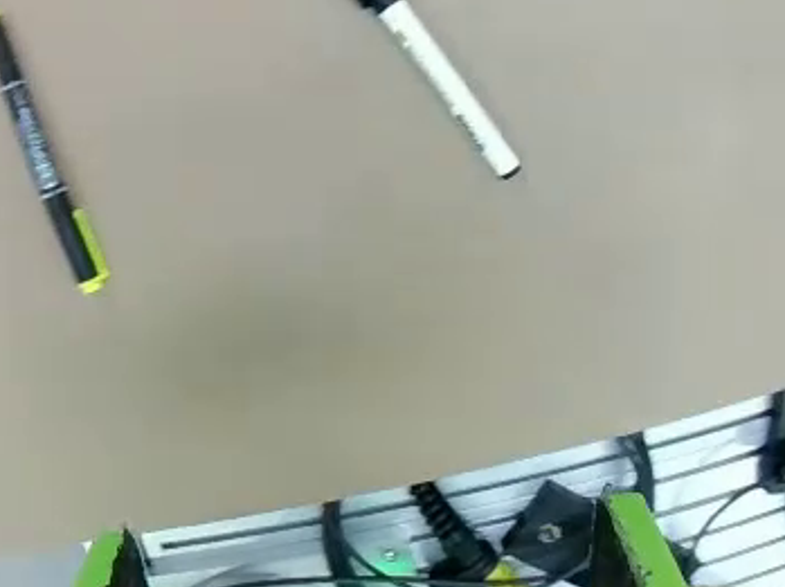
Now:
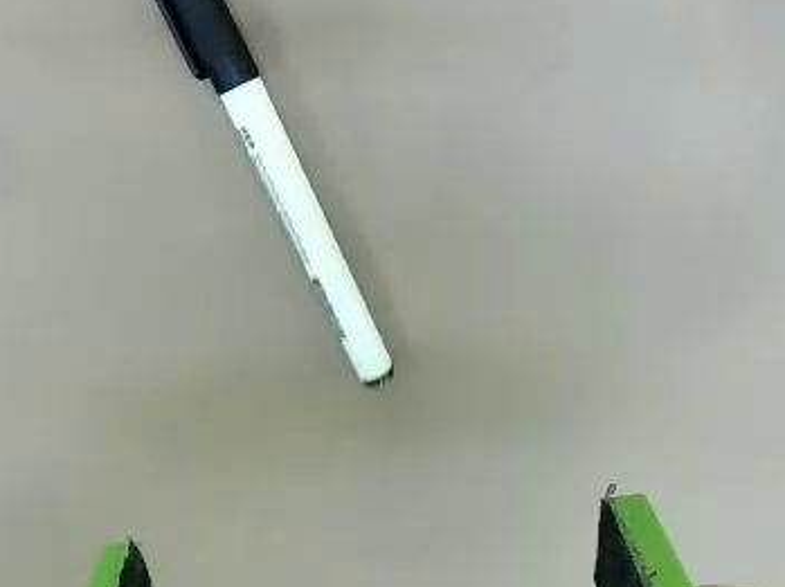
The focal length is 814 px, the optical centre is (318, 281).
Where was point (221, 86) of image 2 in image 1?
[380, 9]
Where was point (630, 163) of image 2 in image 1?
[632, 7]
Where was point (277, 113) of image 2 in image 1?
[417, 17]
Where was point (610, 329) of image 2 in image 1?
[648, 114]
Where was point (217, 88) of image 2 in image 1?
[377, 11]
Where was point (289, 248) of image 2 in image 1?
[438, 100]
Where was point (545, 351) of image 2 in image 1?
[611, 136]
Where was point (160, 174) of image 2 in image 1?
[350, 72]
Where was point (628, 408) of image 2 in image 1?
[674, 165]
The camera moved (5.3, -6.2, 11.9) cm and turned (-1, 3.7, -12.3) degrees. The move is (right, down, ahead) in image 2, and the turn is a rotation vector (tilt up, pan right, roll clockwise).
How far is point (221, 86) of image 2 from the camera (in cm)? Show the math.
Same point in image 1: (380, 9)
Lens distortion: too large to triangulate
Depth by eye ≈ 19.9 cm
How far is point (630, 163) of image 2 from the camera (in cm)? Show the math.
Same point in image 1: (632, 7)
Lens distortion: too large to triangulate
Depth by eye ≈ 20.6 cm
